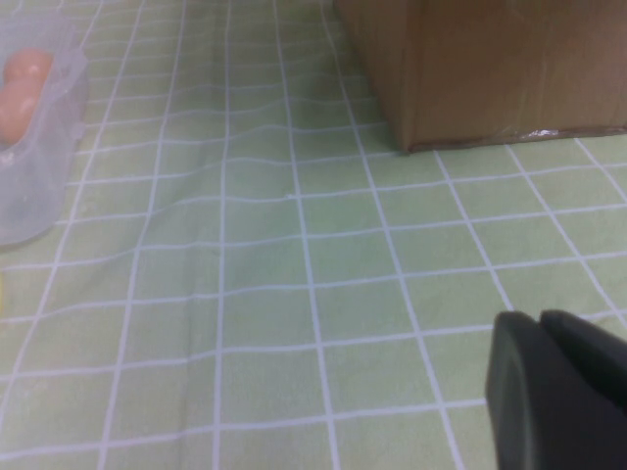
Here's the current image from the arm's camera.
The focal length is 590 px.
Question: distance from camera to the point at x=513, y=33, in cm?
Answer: 35 centimeters

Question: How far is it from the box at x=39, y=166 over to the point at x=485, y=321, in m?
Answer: 0.26 meters

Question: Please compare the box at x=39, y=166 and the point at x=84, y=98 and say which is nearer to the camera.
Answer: the box at x=39, y=166

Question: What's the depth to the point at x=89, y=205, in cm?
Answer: 39 centimeters

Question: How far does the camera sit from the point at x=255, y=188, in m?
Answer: 0.39 meters

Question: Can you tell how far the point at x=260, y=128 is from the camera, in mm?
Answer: 446 millimeters

